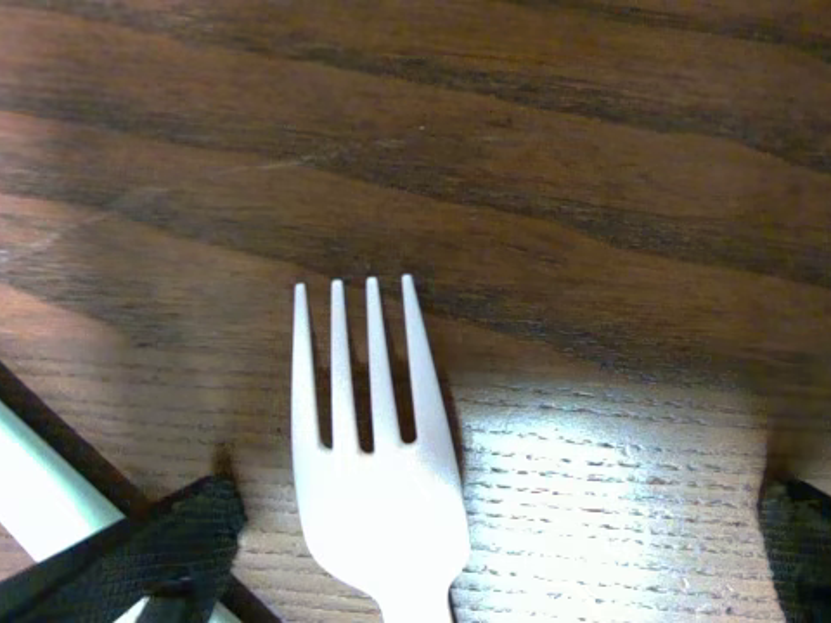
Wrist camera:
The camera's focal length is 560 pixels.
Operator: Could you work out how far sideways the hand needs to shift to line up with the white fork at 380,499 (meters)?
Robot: Estimate: 0.017 m left.
